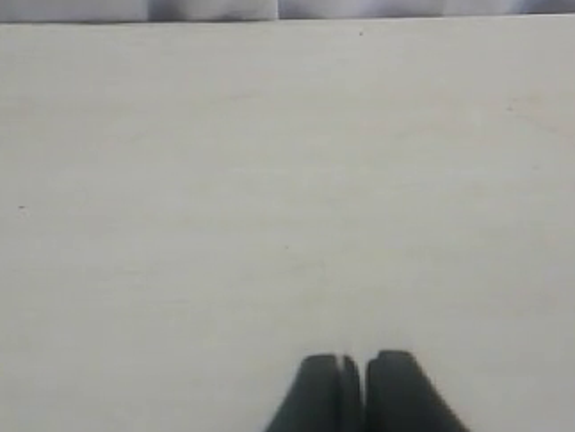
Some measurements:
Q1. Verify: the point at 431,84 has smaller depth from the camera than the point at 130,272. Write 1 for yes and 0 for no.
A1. 0

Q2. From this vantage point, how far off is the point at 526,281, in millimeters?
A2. 412

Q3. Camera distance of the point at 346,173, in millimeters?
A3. 489

